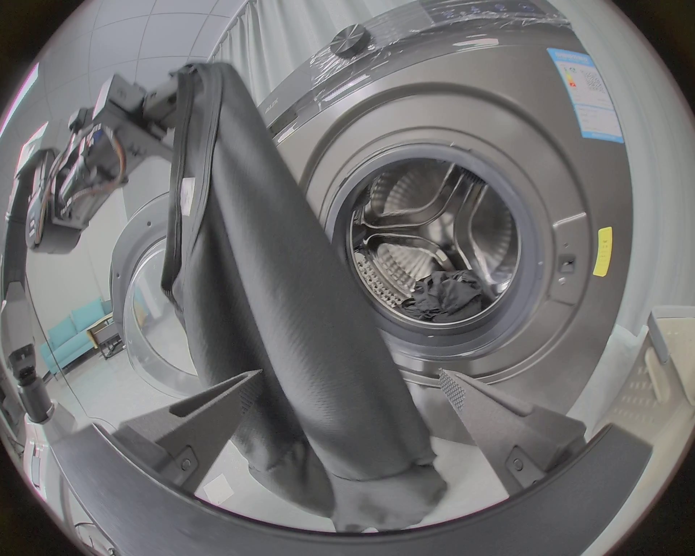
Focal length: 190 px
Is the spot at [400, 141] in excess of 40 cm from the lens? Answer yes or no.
No.
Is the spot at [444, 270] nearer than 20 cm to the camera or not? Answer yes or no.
No.
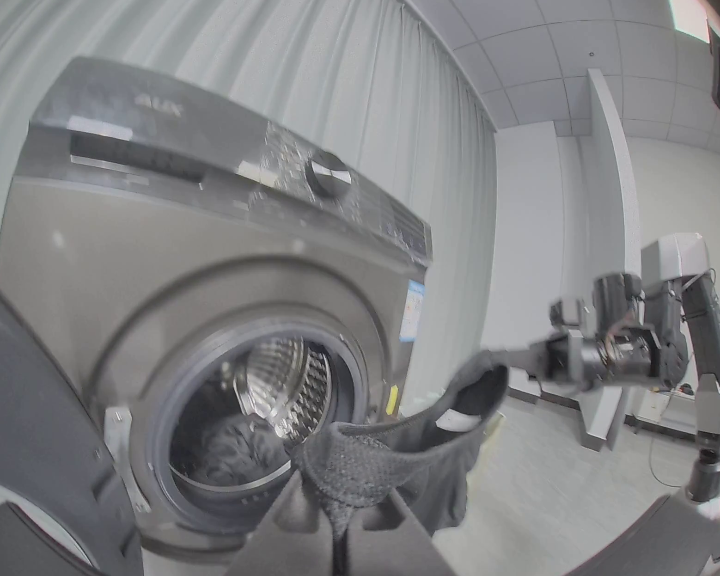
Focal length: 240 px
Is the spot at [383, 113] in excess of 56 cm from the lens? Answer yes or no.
Yes.
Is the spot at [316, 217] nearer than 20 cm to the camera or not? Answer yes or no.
No.
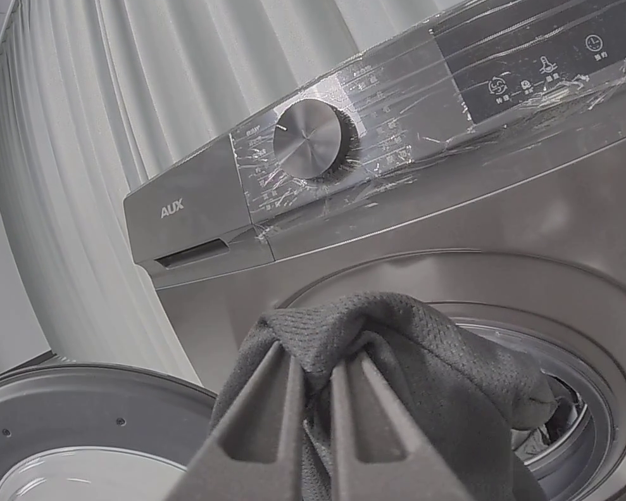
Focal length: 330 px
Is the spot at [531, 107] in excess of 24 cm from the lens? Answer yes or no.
No.
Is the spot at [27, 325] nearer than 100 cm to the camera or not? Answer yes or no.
No.
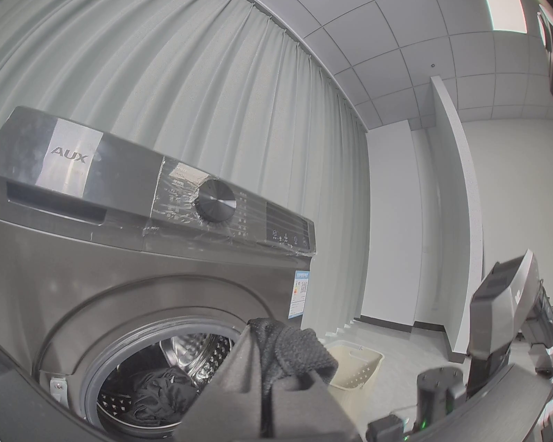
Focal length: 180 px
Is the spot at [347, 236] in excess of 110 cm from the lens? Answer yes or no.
Yes.
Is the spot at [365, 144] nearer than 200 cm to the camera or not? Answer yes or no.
No.
